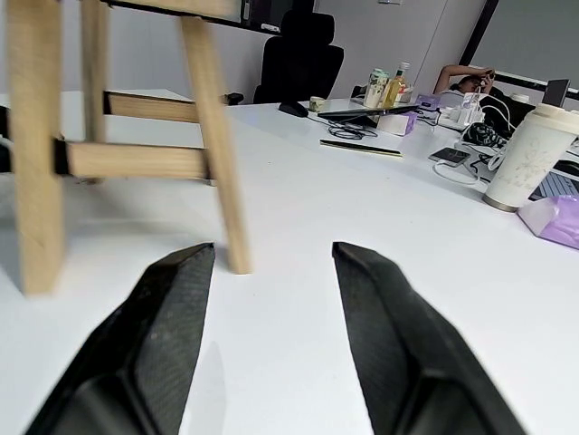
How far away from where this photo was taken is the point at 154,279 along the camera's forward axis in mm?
69

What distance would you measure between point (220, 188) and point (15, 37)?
0.491 ft

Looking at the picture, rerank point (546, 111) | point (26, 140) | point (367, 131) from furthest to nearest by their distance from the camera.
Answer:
point (367, 131)
point (546, 111)
point (26, 140)

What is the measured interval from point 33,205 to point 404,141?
851 mm

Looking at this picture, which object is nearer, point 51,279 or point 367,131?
point 51,279

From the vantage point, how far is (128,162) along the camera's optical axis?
0.21 meters

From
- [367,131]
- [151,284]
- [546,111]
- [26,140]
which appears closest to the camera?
[151,284]

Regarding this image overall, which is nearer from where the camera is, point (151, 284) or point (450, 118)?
point (151, 284)

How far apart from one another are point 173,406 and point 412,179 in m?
0.60

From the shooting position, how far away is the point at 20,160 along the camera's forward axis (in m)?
0.18

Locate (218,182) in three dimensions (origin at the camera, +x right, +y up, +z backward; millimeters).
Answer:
(-56, 42, -228)

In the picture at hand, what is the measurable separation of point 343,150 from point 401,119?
0.35 meters

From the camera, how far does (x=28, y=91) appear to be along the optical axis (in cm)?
16.7

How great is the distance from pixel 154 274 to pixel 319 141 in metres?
0.65

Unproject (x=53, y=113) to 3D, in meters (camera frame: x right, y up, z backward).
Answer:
(-0.161, 0.083, -0.189)

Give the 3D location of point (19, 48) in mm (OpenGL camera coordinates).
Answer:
(-157, 109, -156)

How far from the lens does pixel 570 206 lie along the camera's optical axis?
0.43 meters

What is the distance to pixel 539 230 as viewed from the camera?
1.480ft

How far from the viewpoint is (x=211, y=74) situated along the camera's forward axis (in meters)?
0.20

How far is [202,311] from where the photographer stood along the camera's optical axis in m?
0.09

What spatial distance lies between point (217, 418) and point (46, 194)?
0.19 metres

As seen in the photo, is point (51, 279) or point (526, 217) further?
point (526, 217)

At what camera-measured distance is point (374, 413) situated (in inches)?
2.69
